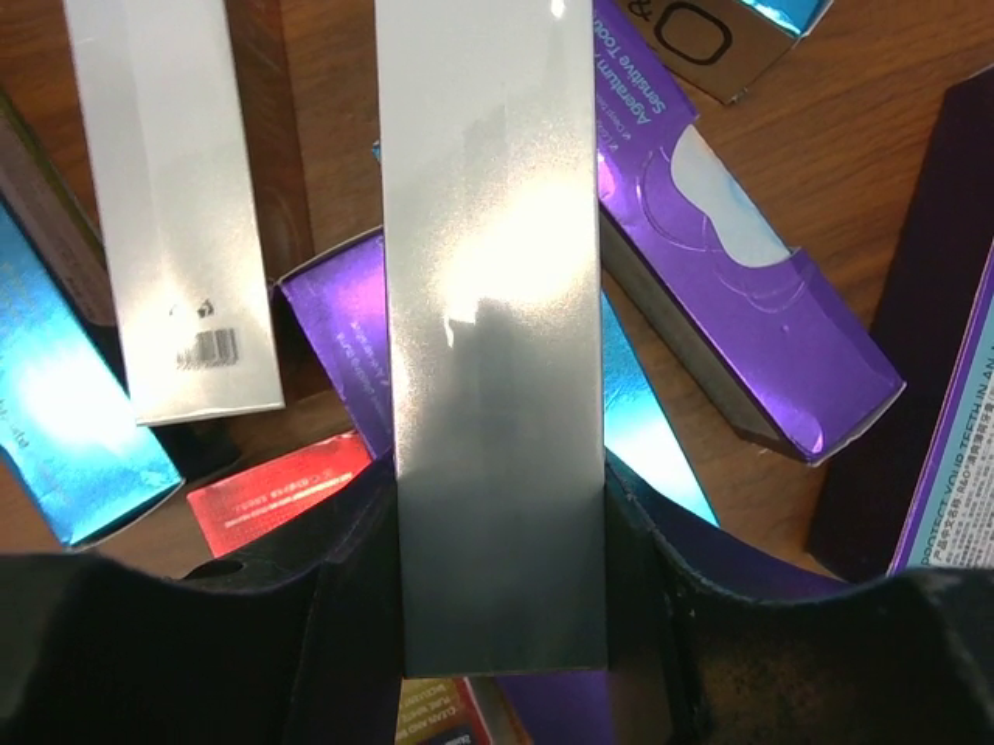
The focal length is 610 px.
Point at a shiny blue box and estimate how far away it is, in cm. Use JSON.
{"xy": [62, 388], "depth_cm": 16.5}
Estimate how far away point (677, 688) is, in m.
0.073
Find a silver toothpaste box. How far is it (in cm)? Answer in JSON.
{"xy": [496, 309], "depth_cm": 11.6}
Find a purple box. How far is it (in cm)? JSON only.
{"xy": [730, 295], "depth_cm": 17.9}
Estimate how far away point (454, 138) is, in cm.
11.5
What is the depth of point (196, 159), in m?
0.155
